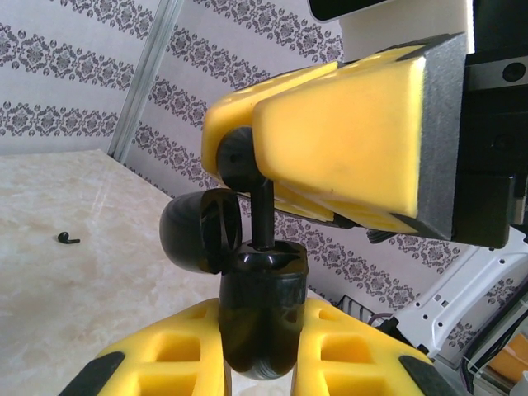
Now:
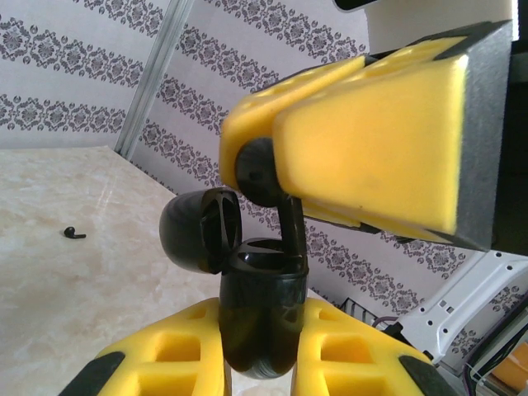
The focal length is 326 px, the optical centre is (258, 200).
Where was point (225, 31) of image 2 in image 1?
[215, 32]
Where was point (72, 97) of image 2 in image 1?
[63, 102]
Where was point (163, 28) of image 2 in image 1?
[153, 30]
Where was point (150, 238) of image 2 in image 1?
[145, 240]
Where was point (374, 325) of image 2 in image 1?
[370, 321]
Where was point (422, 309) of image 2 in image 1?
[418, 304]
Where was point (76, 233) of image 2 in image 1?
[70, 238]
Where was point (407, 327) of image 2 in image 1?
[402, 322]
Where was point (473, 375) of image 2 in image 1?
[470, 368]
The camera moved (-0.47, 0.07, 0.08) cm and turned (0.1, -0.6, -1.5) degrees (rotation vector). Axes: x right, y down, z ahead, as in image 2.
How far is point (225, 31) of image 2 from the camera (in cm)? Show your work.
In image 1: (215, 32)
Lens distortion: small
Without the rotation = (215, 32) rotated by (-0.1, 0.6, 1.5) degrees = (223, 32)
Disparity in x = 223 - 225 = -2 px, too small to triangulate
Depth by eye ~ 78.4 cm
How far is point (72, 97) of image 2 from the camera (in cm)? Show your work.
In image 1: (63, 102)
Lens distortion: small
Without the rotation = (63, 102) rotated by (-0.1, 0.6, 1.5) degrees = (70, 98)
Disparity in x = 70 - 72 = -2 px, too small to triangulate
Depth by eye ~ 70.9 cm
